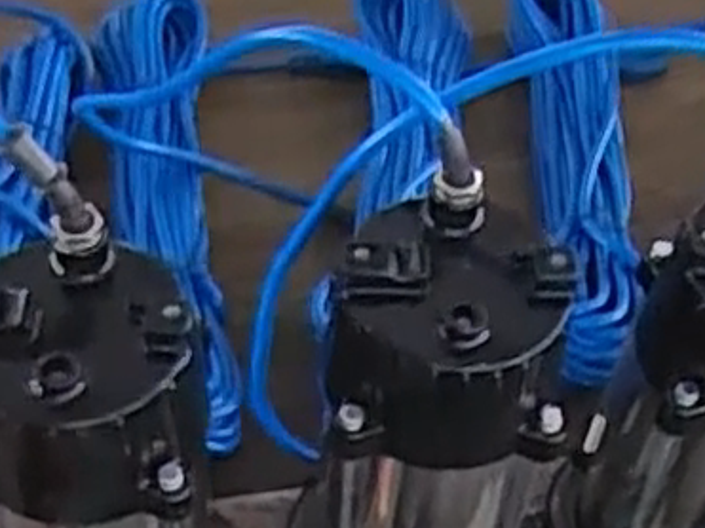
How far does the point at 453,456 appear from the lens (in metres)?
0.508

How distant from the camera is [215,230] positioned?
83.5 cm

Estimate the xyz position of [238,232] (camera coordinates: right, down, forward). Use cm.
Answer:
(-7.1, -1.9, 83.6)

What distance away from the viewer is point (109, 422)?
1.477ft

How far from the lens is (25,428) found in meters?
0.446

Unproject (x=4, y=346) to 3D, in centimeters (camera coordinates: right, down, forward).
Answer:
(-12.0, 2.9, 45.9)

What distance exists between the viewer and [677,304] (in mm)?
508

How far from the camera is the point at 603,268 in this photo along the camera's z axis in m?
0.767

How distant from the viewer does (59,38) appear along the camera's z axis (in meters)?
0.864

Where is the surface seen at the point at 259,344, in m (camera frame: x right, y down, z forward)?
(-0.044, 0.038, 0.626)

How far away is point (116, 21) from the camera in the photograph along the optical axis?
0.920 metres

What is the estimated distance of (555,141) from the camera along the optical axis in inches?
32.31
